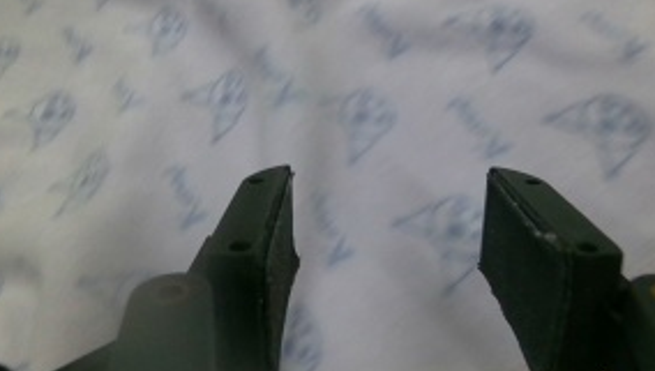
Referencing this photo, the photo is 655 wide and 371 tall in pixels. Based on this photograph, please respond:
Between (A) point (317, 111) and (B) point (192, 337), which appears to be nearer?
(B) point (192, 337)

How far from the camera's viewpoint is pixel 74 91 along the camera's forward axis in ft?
0.701

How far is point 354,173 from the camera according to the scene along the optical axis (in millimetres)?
167

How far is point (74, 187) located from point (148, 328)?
0.145m

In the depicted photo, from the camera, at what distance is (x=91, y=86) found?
0.213 meters

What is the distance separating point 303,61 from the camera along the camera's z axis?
19.4 centimetres

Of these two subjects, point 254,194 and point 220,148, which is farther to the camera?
point 220,148

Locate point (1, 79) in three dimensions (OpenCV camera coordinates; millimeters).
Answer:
(-145, -47, 226)

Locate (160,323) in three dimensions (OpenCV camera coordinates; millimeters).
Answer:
(-21, 17, 64)

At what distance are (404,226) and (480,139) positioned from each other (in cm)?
4.0

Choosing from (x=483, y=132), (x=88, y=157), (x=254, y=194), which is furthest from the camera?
(x=88, y=157)

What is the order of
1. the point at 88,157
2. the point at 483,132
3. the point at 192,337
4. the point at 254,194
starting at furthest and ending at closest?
the point at 88,157, the point at 483,132, the point at 254,194, the point at 192,337

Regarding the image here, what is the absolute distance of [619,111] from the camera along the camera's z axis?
0.522 ft

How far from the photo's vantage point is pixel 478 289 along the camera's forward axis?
0.463ft

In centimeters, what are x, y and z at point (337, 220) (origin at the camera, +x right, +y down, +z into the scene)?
(0.4, 1.1, 16.1)

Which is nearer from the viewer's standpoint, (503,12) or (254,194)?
(254,194)

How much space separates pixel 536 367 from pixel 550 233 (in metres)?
0.022

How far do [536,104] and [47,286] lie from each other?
0.576 feet

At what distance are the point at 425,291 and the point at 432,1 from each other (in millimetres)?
117

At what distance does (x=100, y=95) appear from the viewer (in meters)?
0.209

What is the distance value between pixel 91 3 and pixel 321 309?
189mm

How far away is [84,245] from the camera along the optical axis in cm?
17.2

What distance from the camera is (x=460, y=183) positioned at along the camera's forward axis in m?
0.159
